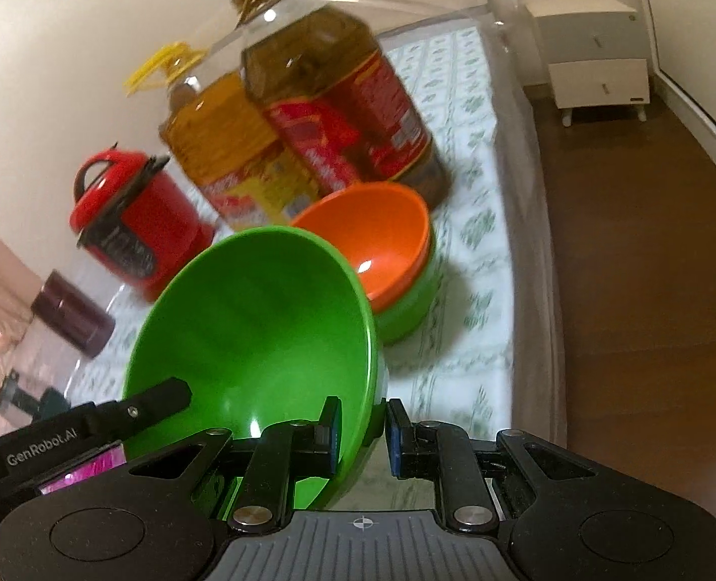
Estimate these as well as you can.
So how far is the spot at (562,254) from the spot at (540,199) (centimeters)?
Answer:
37.9 cm.
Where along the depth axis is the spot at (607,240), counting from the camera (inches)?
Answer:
34.0 in.
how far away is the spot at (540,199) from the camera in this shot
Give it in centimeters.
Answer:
60.7 cm.
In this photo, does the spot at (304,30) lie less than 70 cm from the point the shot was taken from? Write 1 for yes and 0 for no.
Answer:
1
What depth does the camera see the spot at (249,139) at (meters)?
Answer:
0.423 m.
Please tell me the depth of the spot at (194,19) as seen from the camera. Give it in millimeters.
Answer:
1394 mm.
